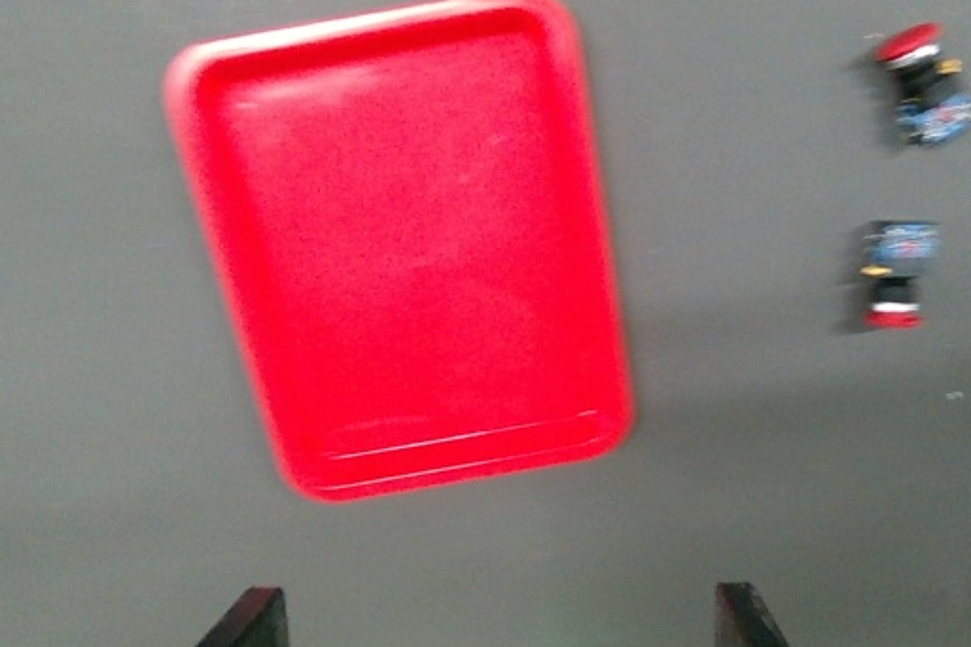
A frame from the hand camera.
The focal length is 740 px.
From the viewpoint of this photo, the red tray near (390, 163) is 515 mm away.
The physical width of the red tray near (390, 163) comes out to 270 mm.
